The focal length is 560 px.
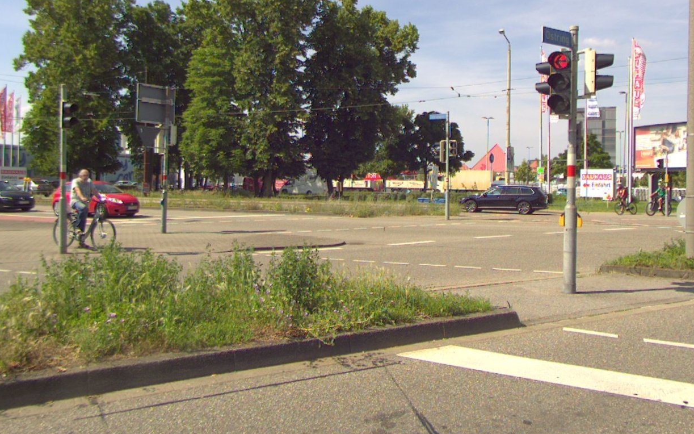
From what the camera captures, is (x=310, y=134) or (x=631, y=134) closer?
(x=631, y=134)

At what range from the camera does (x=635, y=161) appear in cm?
3617

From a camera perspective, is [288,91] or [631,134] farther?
[288,91]

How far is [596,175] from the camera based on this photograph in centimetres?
4177

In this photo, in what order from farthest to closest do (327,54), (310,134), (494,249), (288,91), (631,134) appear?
(310,134) > (327,54) > (288,91) > (631,134) > (494,249)

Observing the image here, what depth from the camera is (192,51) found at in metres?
51.7

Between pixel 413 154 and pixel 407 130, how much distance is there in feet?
9.18

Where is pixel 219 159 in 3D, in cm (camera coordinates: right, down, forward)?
(-1091, -475, 4734)

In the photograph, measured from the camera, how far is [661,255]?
905 cm

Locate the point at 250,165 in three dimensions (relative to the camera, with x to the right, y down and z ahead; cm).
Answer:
(-832, -428, 4809)

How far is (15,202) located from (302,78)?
31.1 m

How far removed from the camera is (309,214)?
23008 mm

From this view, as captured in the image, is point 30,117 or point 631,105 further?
point 30,117

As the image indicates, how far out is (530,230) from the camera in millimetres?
16367

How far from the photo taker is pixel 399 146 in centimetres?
5704

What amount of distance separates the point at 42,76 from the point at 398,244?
62.9m

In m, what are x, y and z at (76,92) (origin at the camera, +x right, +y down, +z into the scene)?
(-28.42, -12.50, 57.77)

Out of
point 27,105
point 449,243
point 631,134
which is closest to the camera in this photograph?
point 449,243

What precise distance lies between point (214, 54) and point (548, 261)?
45.1 m

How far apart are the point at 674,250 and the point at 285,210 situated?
59.2 ft

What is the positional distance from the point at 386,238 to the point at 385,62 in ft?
130

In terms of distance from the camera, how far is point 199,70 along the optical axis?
5237cm

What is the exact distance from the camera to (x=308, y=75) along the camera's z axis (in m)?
51.9
